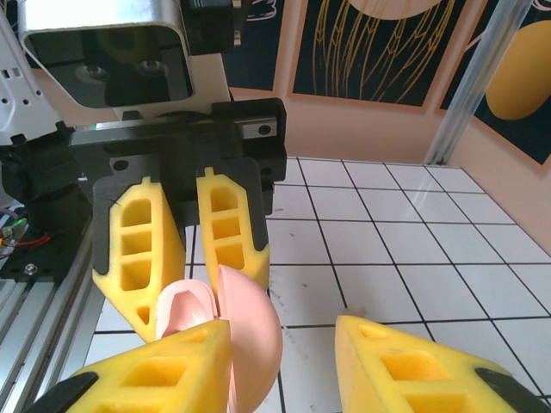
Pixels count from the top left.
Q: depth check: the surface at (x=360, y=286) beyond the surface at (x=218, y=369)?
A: yes
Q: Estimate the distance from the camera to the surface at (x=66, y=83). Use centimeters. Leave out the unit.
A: 10.4
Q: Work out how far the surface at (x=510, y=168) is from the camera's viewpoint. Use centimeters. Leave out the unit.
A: 66.8
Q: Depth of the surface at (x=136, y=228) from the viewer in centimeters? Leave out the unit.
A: 12.8
